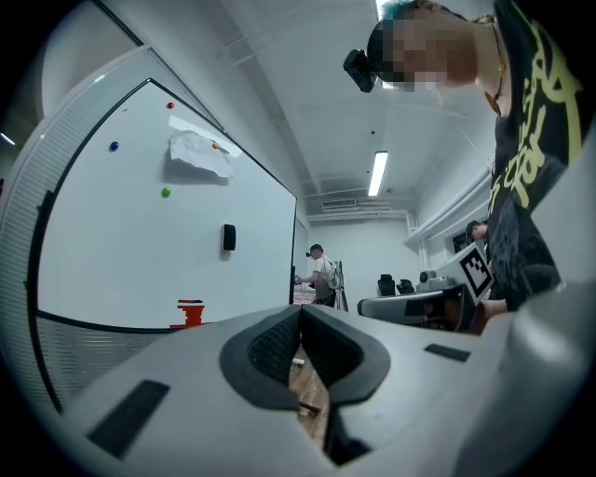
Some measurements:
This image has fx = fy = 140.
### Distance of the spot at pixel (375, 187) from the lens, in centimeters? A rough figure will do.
299 centimeters.

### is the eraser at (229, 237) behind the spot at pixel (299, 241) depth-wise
no

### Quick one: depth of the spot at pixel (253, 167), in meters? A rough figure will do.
About 0.74 meters from the camera.

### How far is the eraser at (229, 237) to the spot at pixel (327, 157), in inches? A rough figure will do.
approx 128 inches

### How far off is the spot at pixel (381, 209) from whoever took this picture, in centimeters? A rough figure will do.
Roughly 398 centimeters.

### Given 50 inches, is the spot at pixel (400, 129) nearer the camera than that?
no

